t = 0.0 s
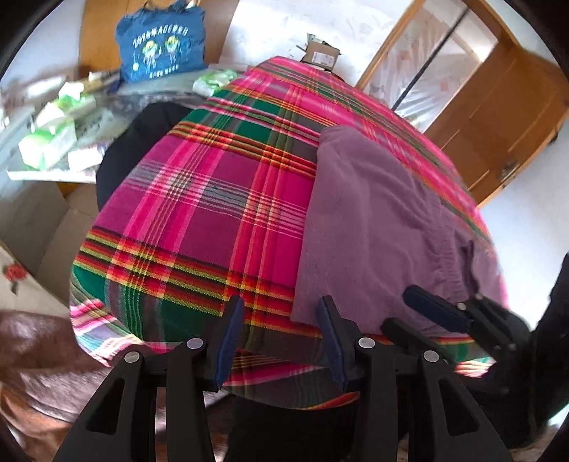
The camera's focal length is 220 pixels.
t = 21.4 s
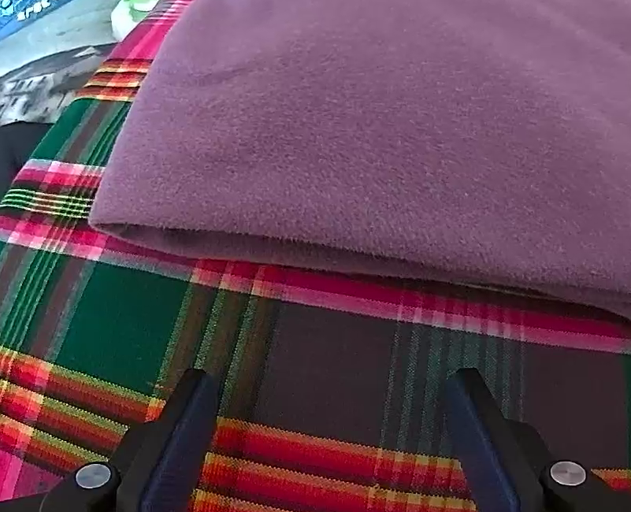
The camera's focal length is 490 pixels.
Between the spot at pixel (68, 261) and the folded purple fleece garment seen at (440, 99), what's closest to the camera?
The folded purple fleece garment seen at (440, 99)

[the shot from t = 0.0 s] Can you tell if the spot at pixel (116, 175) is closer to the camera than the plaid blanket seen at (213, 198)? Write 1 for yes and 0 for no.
0

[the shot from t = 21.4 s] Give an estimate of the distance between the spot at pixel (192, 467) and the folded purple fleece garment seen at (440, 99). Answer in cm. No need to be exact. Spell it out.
Eleven centimetres

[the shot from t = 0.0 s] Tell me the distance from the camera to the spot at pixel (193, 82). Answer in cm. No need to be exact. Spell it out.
Forty-eight centimetres

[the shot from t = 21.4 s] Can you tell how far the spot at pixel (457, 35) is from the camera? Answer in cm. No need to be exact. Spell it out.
Thirteen centimetres

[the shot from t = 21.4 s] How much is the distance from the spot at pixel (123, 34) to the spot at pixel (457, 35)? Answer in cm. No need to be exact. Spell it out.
Thirty-nine centimetres

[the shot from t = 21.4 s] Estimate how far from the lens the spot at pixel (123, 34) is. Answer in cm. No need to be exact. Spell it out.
Forty-one centimetres

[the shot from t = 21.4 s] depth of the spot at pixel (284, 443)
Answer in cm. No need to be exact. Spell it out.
Twelve centimetres

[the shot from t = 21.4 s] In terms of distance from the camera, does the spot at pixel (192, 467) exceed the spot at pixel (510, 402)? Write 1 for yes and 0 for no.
0

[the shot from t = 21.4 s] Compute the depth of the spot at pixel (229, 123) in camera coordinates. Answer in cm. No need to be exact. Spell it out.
Twelve centimetres

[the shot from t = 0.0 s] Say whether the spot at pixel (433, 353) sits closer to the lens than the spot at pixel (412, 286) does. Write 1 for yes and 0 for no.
1

